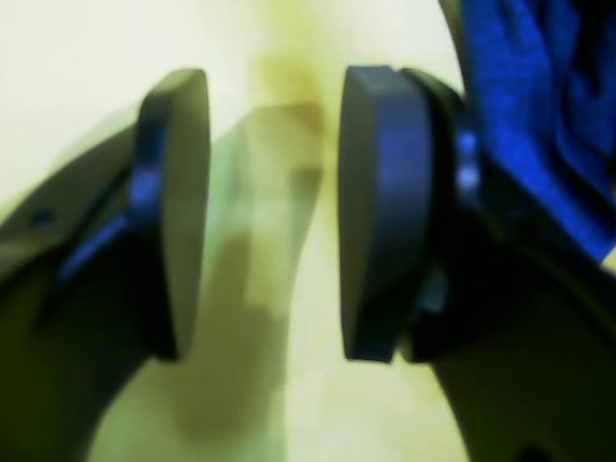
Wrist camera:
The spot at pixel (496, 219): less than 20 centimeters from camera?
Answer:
yes
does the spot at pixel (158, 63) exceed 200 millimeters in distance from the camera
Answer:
no
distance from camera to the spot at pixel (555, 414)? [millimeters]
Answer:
approx. 75 millimeters
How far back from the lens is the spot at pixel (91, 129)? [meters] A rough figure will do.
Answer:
approx. 0.13 meters
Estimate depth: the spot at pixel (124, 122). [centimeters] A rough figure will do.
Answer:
approx. 13 centimeters
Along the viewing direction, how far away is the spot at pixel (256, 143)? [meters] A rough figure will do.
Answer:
approx. 0.14 meters
